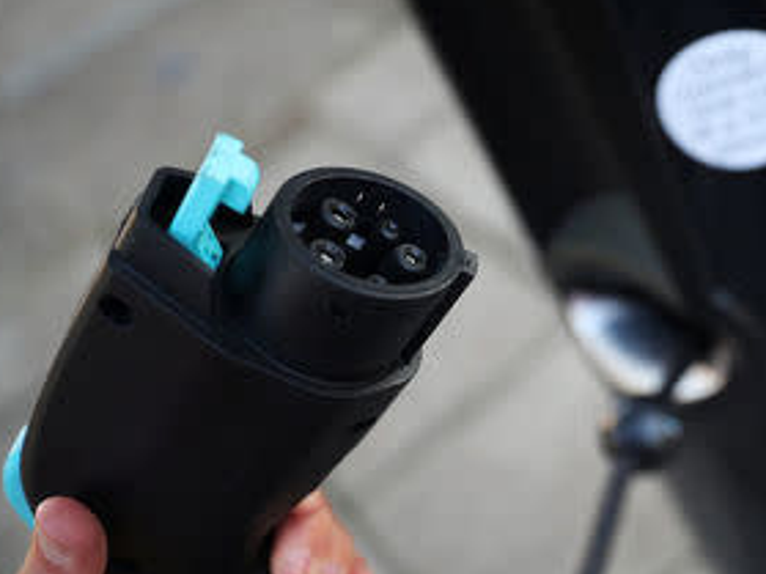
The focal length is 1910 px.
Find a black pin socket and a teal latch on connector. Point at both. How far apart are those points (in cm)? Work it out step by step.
Black pin socket: pixel (344, 276), depth ≈ 47.7 cm
Teal latch on connector: pixel (212, 193), depth ≈ 48.9 cm
Difference across the image ≈ 4.1 cm
Depth difference = 48.9 - 47.7 = 1.2 cm
Distance = sqrt(difference across the image^2 + depth difference^2) = sqrt(4.1^2 + 1.2^2) = 4.3 cm
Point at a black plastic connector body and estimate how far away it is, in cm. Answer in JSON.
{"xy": [245, 416], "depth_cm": 51.1}
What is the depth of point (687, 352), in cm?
74.9
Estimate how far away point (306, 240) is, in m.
0.49
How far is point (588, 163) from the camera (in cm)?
76.3
